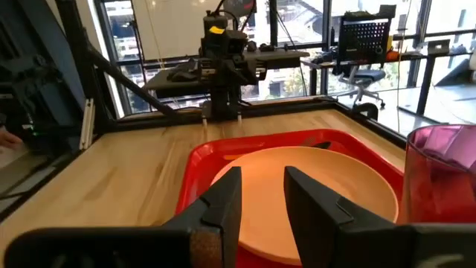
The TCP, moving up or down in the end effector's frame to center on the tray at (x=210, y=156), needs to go 17.4 cm down.
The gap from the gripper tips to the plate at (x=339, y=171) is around 33.5 cm.
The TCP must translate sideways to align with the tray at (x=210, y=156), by 7.9 cm left.
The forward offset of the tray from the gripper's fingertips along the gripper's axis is 37.8 cm.
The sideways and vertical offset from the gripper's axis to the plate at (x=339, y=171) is 15.1 cm right and 14.5 cm down.
